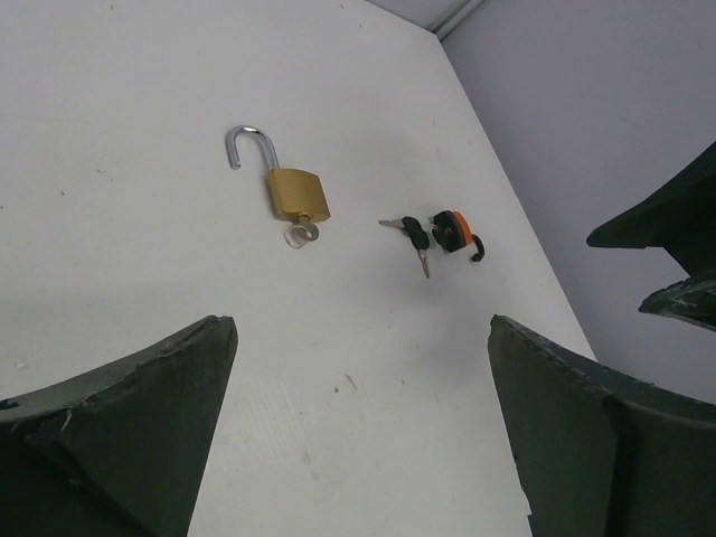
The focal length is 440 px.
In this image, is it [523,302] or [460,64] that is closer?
[523,302]

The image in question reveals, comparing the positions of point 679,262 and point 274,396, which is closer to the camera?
point 274,396

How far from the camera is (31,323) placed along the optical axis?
0.210m

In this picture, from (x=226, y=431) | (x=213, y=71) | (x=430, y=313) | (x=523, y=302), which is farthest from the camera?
(x=523, y=302)

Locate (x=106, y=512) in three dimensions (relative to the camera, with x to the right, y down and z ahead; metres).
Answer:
(-0.046, 0.044, 0.079)

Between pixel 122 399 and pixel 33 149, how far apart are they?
0.230m

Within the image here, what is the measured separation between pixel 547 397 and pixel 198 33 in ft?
1.302

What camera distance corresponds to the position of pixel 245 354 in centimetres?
28.0

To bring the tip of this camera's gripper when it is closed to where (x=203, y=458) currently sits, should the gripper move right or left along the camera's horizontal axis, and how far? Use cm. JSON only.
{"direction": "left", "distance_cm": 4.4}

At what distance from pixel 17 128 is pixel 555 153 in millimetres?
697

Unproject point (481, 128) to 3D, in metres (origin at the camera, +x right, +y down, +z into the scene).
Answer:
(0.205, -0.241, 0.727)

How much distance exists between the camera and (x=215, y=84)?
35.6 cm

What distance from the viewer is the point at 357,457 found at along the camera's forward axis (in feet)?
1.004

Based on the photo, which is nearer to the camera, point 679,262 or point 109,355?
point 109,355

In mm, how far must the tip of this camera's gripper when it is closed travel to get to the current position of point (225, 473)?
151

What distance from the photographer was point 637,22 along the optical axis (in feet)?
2.008

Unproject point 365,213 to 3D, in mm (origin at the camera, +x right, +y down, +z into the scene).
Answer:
(7, -58, 423)

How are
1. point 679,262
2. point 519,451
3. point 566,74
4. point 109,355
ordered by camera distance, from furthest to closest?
point 566,74, point 679,262, point 109,355, point 519,451

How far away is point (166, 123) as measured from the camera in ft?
1.014

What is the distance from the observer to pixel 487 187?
644 millimetres

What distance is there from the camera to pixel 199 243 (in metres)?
0.289

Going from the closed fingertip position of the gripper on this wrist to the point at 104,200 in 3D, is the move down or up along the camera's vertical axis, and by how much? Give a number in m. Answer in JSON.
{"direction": "up", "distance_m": 0.061}

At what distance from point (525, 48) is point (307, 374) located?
67.1 cm

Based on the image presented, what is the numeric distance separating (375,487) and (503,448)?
0.176 metres

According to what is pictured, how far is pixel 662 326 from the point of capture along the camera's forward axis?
64.8 cm

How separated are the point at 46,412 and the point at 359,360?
0.283 metres

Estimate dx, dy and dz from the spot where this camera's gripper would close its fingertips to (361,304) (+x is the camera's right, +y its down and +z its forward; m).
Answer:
(0.003, 0.009, 0.220)
